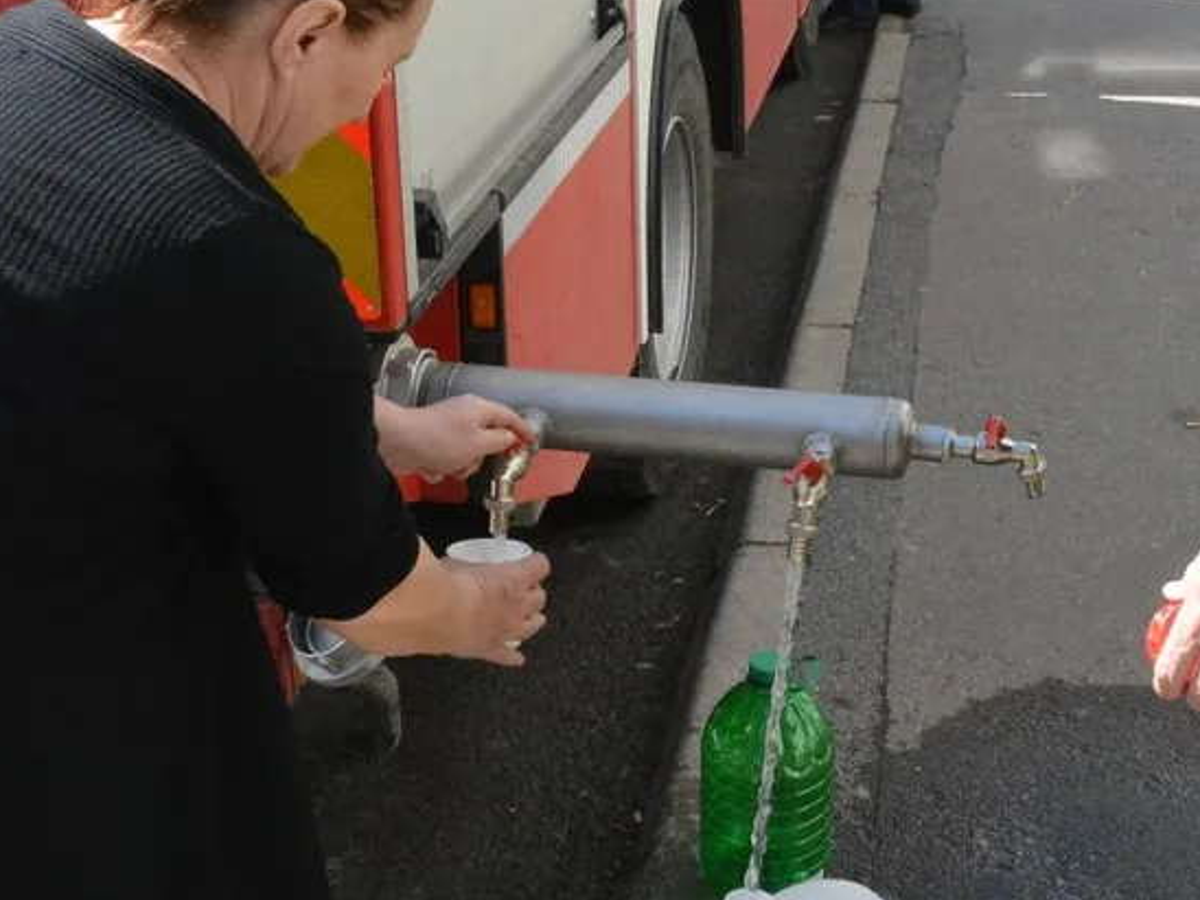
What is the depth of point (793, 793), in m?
3.111
